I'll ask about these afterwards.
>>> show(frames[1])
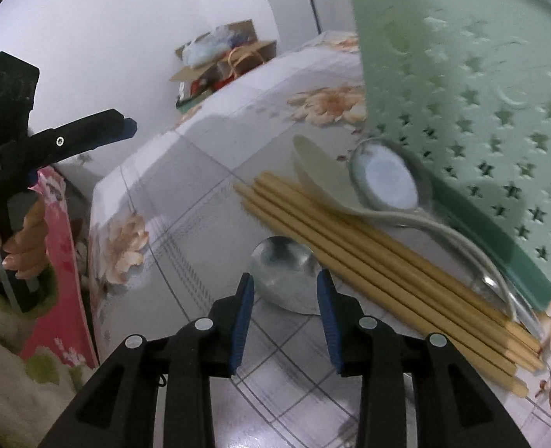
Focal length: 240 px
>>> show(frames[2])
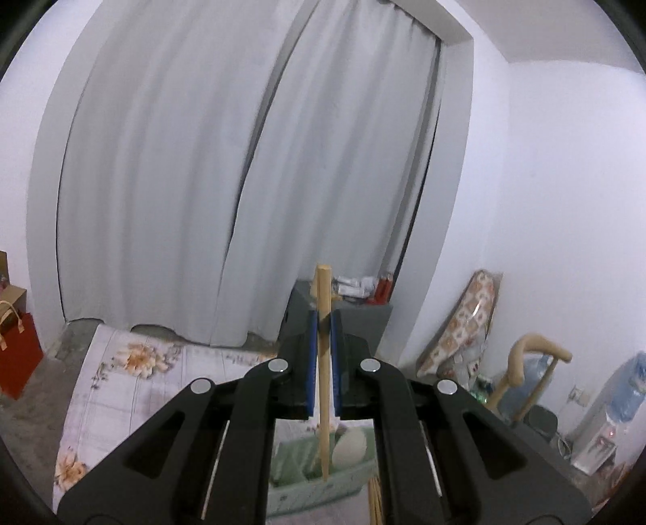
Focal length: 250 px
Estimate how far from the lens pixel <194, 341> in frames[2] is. approximately 47.4in
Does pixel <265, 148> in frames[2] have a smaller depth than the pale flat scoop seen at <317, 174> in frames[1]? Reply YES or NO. NO
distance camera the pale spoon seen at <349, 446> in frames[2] approximately 8.4in
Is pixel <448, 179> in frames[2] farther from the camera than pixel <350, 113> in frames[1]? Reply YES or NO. YES
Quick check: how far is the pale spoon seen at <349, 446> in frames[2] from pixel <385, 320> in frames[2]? approximately 49.9in
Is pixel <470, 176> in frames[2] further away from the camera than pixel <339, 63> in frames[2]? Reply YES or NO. YES
